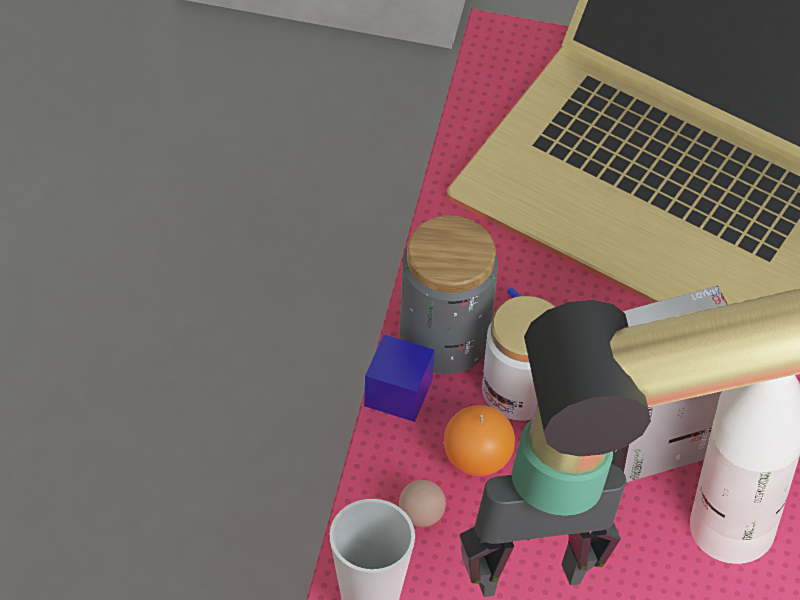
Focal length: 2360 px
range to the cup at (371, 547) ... 2.0 meters
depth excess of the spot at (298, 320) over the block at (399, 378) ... 0.9 meters
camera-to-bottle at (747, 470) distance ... 2.0 meters
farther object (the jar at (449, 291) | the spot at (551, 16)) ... The spot at (551, 16)
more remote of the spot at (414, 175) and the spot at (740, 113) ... The spot at (414, 175)
